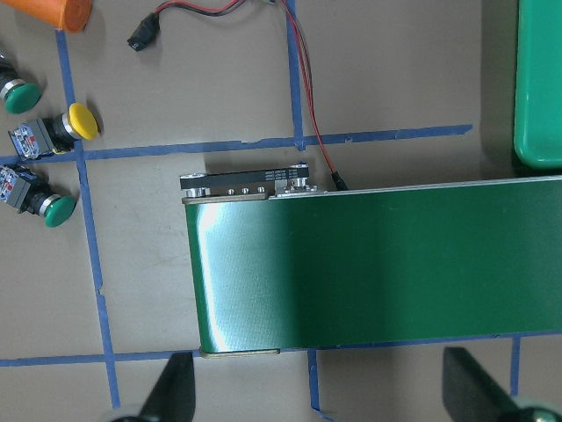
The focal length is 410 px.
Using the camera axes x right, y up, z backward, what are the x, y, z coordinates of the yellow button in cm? [-20.4, 9.2, -41.5]
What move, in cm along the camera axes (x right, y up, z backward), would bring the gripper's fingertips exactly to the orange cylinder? [-21.7, 24.6, -22.7]
